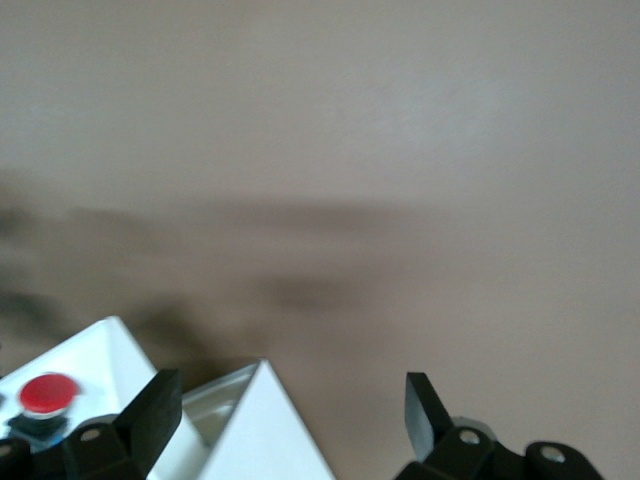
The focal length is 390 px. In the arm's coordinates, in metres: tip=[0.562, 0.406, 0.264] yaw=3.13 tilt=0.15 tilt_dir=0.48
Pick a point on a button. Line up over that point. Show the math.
Button: at (45, 393)
Spot straight below the gripper: (342, 249)
Error right in the image: about -0.219 m
Error up in the image: about -0.082 m
Image right, in the arm's axes = (cos(yaw), sin(yaw)) = (cos(3.13), sin(3.13)) = (-1.000, 0.012)
Image up, in the arm's axes = (-sin(yaw), cos(yaw)) = (-0.012, -1.000)
Move = error right * image right + error up * image up = -0.219 * (-1.000, 0.012) + (-0.082) * (-0.012, -1.000) = (0.220, 0.079) m
New position = tip + move = (0.562, 0.406) + (0.220, 0.079) = (0.782, 0.485) m
Length of the move = sqrt(0.220^2 + 0.079^2) = 0.234 m
Lined up already (within 0.02 m)? 0.234 >= 0.02, so no
